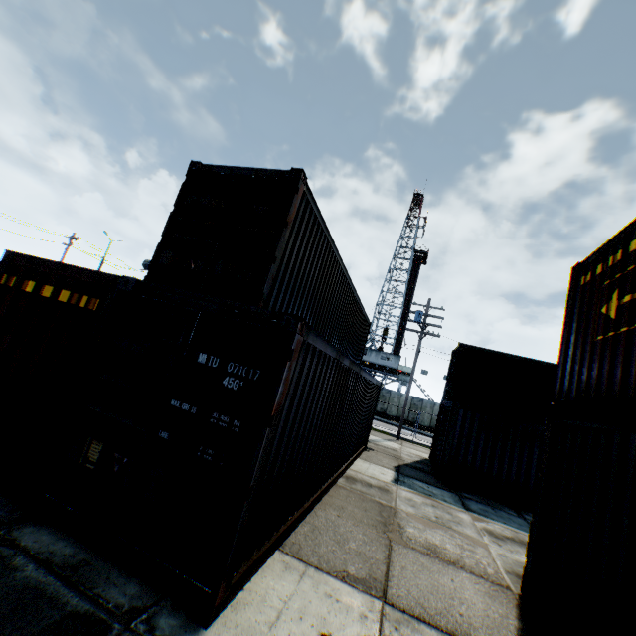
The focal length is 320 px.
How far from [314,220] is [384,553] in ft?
21.2

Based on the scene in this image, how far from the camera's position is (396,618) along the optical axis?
12.3 feet

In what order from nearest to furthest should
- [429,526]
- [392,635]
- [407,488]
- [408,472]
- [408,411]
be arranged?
[392,635] < [429,526] < [407,488] < [408,472] < [408,411]

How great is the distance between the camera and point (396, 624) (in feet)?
12.0

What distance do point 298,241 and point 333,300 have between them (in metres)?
3.51

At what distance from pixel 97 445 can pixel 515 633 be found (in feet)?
19.0

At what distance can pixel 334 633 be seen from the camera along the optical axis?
3.27 meters

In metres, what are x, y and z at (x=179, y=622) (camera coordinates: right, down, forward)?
(-1.25, 2.76, 2.88)

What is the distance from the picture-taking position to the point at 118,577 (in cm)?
318

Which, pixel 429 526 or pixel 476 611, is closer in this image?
pixel 476 611

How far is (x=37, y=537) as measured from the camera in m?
3.40

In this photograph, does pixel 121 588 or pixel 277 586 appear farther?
pixel 277 586

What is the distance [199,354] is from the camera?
3.70 meters

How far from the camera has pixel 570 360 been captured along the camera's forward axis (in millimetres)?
5789

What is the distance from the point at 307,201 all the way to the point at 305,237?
719 mm

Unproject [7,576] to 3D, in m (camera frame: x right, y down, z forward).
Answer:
(-2.77, 2.31, 2.83)

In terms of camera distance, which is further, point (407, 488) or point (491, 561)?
point (407, 488)

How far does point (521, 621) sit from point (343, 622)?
2.90 m

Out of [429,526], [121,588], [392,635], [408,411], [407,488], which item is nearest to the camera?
[121,588]

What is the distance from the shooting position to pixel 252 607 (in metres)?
3.29

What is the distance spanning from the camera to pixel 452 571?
17.4 feet

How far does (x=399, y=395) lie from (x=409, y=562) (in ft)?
109

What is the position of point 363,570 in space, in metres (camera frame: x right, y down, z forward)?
(0.65, 3.62, 4.55)
